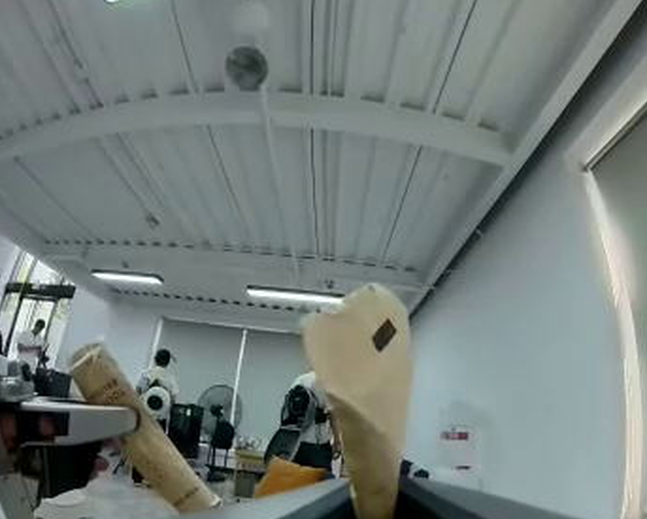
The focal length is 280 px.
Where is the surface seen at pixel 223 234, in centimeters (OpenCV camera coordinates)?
(-116.5, -30.7, 340.7)

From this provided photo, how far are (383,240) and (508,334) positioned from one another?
171.1cm

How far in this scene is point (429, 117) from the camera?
68.35 inches

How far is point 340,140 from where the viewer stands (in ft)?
6.763

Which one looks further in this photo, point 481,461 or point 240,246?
point 240,246

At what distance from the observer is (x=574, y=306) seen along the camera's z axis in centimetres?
104.4

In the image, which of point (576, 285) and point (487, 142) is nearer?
point (576, 285)

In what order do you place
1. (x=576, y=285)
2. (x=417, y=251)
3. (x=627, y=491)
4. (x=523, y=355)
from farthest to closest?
(x=417, y=251), (x=523, y=355), (x=576, y=285), (x=627, y=491)

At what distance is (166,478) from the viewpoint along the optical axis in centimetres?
20.7

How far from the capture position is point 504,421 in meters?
1.331

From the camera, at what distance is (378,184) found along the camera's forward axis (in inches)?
93.68

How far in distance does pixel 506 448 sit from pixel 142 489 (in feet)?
13.159

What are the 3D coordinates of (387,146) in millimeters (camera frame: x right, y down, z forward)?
(438, -834, 2048)

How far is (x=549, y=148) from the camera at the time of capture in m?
1.492

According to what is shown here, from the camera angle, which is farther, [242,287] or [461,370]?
[242,287]

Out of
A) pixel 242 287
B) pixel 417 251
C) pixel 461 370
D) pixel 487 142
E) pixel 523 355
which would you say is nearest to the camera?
pixel 523 355

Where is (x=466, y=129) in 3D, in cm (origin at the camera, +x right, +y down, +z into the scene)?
(88.3, -89.0, 170.3)

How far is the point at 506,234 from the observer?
188.7 cm

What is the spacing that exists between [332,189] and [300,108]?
0.876 metres

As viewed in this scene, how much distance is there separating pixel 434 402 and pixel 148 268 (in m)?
4.436

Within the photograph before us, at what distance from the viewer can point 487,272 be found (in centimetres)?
207.6

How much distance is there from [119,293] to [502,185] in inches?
262.69

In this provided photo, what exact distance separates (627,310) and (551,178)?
943 millimetres
